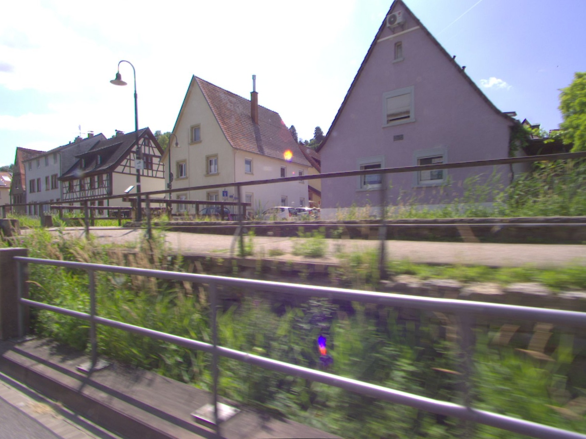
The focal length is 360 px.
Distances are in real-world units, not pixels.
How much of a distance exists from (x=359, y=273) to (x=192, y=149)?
94.8 ft

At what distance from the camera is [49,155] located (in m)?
48.5

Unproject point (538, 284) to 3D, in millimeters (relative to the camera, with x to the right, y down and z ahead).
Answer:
(2117, 542, 3043)

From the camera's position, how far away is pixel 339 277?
12.7 ft

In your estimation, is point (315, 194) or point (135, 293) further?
point (315, 194)

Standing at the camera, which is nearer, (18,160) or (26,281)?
(26,281)

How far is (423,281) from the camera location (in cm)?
343

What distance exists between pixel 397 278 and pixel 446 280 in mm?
471

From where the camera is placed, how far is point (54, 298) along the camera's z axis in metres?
5.04

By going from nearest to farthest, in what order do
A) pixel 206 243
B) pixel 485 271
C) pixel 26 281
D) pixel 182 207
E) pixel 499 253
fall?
pixel 485 271 < pixel 499 253 < pixel 26 281 < pixel 206 243 < pixel 182 207

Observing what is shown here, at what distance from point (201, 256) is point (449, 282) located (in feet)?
10.5

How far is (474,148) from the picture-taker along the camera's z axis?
48.1 ft

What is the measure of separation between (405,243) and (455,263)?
234 centimetres

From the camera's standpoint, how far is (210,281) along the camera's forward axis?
4.92 meters

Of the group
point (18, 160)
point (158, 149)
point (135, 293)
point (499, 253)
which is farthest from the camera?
point (18, 160)

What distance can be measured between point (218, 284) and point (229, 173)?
933 inches

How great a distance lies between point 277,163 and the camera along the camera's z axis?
32618 millimetres

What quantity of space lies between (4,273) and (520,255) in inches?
245

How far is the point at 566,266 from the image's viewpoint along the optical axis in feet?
10.1

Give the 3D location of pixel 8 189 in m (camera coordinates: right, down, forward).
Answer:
(-51.48, -5.22, 66.25)

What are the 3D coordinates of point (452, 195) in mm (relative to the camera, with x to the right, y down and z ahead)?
(6804, -988, 15181)

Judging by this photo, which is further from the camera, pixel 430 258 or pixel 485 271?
pixel 430 258

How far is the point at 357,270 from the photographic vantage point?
148 inches
